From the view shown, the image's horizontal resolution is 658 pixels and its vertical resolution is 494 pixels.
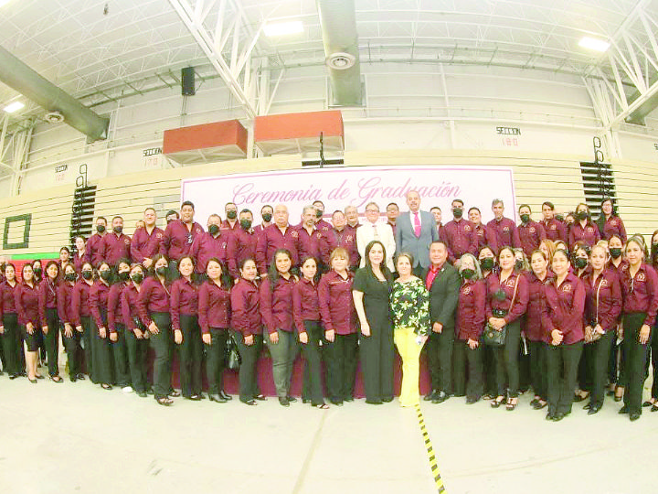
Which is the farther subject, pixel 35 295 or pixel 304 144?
pixel 304 144

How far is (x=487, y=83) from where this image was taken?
1035 centimetres

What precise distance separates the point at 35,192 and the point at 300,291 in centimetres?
1124

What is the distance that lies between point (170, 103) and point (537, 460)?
12486 mm

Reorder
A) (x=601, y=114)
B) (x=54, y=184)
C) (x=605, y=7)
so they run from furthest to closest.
(x=54, y=184)
(x=601, y=114)
(x=605, y=7)

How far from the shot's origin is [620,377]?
3097 mm

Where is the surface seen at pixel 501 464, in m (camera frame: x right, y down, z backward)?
(1.01, 1.27, -2.13)

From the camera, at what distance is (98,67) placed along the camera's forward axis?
1089cm

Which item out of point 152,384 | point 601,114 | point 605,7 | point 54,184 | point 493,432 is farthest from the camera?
point 54,184

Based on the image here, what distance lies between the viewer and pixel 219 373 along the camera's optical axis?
361 centimetres

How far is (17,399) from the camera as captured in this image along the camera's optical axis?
3.79 m

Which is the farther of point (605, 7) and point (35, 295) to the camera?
point (605, 7)

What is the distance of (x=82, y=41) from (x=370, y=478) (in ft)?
38.6

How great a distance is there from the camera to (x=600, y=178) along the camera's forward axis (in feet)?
27.4

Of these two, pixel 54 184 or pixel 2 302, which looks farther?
pixel 54 184

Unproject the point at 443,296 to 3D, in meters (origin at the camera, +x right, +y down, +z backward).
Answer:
(1.04, 0.45, -3.30)

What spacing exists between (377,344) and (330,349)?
1.43 feet

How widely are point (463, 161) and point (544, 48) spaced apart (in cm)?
443

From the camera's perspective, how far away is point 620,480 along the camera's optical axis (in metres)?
1.89

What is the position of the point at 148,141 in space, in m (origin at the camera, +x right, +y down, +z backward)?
(-5.41, -3.18, -11.43)

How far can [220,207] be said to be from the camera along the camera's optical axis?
596cm

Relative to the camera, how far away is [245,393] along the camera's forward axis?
3472 millimetres

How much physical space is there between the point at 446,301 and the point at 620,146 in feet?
35.3
